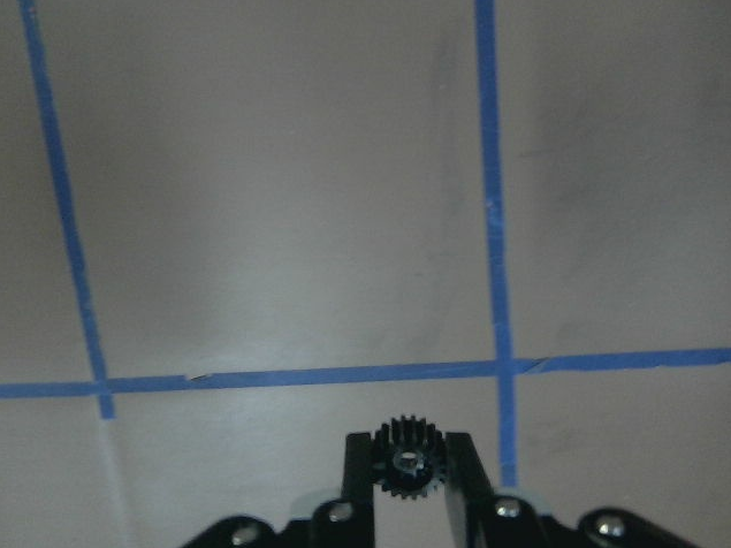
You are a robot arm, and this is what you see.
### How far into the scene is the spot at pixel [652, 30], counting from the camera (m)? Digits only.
0.267

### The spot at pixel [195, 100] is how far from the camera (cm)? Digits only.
29.3

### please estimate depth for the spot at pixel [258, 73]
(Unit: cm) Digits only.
28.7

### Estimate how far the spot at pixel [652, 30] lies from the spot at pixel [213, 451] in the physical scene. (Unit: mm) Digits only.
343

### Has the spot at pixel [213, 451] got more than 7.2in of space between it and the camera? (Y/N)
Y.

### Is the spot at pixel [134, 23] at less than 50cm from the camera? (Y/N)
Y.

